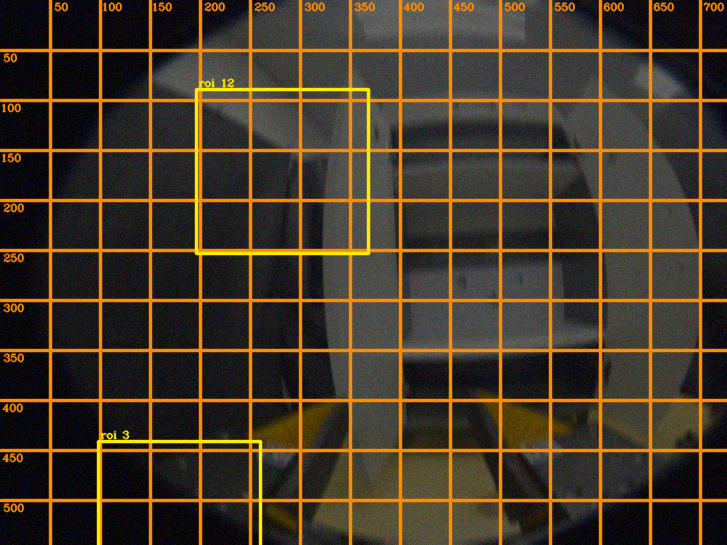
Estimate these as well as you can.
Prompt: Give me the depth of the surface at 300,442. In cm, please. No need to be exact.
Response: Close to 9 cm.

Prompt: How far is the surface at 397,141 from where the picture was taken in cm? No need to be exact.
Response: Somewhere near 61 cm.

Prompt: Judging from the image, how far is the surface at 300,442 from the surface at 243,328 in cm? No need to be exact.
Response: 99 cm or so.

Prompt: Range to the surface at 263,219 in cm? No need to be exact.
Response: 113 cm or so.

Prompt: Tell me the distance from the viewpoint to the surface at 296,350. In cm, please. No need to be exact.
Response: It's 107 cm away.

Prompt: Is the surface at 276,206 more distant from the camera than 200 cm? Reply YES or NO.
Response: NO

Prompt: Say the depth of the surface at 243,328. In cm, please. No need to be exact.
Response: I'd say 93 cm.

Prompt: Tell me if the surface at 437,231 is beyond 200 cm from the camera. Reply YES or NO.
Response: NO

